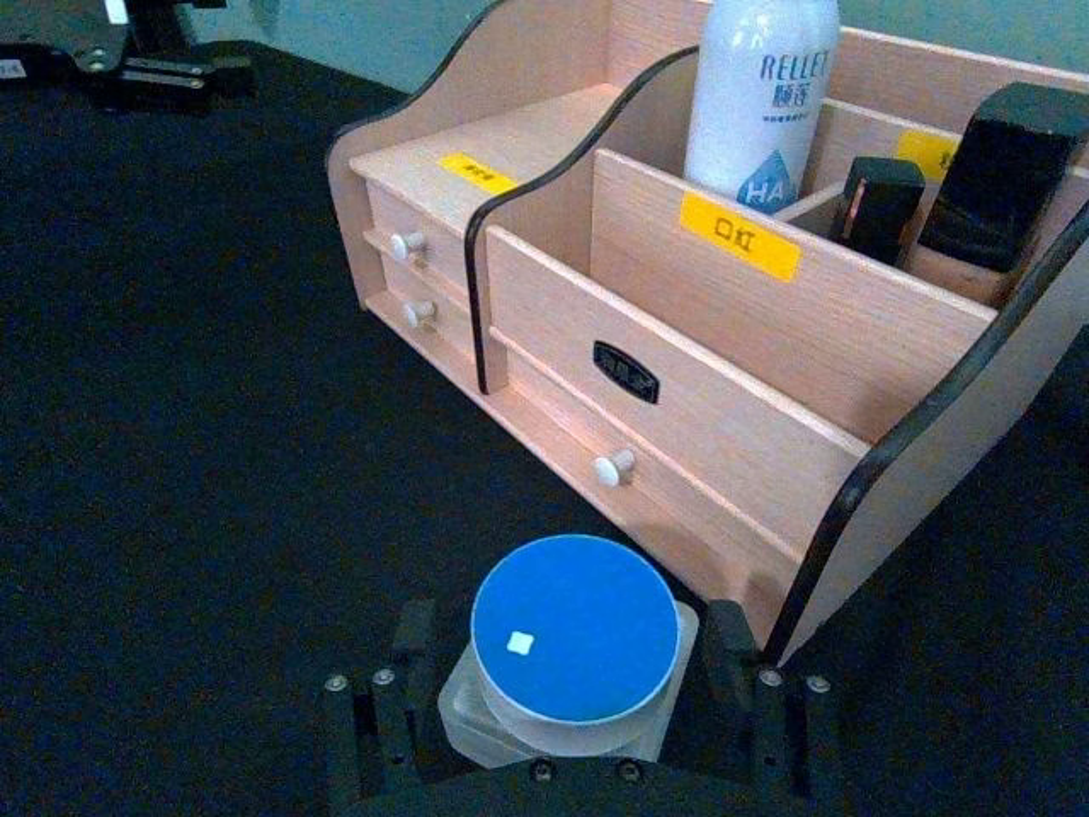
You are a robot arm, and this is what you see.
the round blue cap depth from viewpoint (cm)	17
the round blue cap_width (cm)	5
